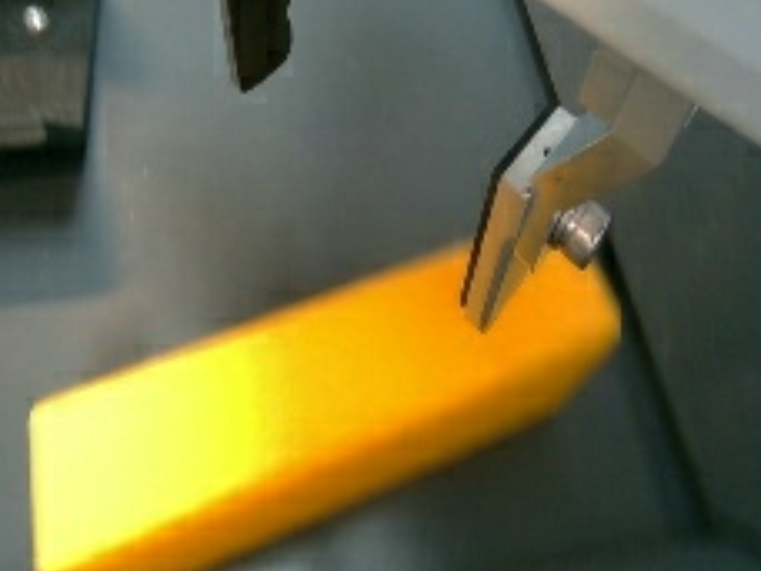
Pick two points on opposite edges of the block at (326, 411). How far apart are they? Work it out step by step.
Physical span ≈ 14.9 cm
Edges: (35, 521), (614, 304)
Span in the image = sqrt((614 - 35)^2 + (521 - 304)^2) = 618 px
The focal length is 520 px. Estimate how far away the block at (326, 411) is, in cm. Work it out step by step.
Depth = focal length * physical span / span in the image = 520 * 14.9 / 618 = 12.5 cm
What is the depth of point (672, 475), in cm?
17.4
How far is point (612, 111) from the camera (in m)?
0.092
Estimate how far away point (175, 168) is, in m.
0.214
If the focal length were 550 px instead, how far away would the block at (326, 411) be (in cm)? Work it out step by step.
Depth = focal length * physical span / span in the image = 550 * 14.9 / 618 = 13.3 cm
